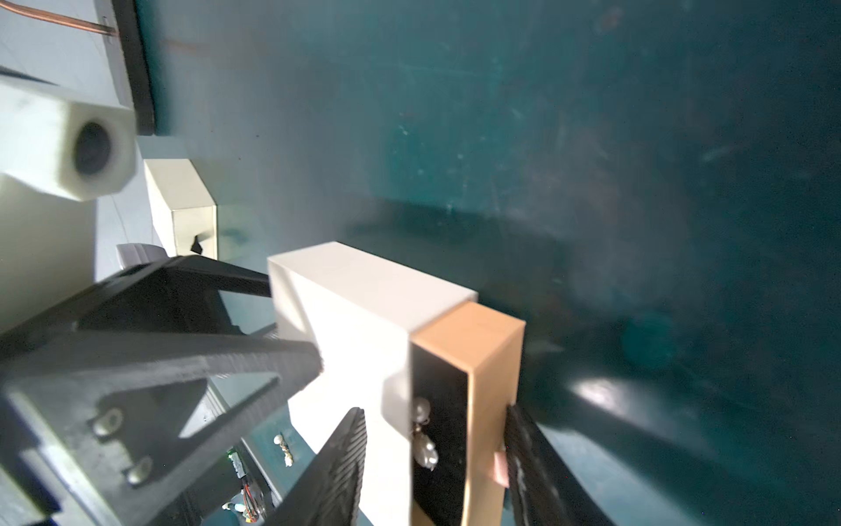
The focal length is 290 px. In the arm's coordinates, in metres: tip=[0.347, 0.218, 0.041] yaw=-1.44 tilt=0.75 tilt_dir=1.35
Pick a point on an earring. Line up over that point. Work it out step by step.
Earring: at (425, 453)
Spot straight below the gripper: (425, 427)
Offset right in the picture ≈ 0.005 m
Offset up in the picture ≈ -0.003 m
Picture right, in the arm's axes = (cos(yaw), sin(yaw)) = (cos(-1.44), sin(-1.44)) = (0.130, -0.991)
Picture up, in the arm's axes = (-sin(yaw), cos(yaw)) = (0.991, 0.130)
Move = offset right × picture right + offset up × picture up = 0.005 × (0.130, -0.991) + (-0.003) × (0.991, 0.130) = (-0.002, -0.005) m
New position = tip + move = (0.347, 0.218) + (-0.002, -0.005) = (0.345, 0.213) m
Distance to move = √((-0.002)² + (-0.005)²) = 0.005 m
Lined up before the move (within 0.02 m)? 0.005 < 0.02, so yes
